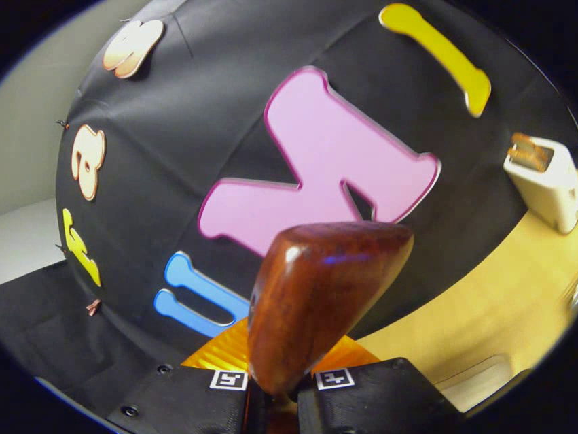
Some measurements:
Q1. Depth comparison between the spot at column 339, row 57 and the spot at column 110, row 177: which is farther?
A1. the spot at column 110, row 177

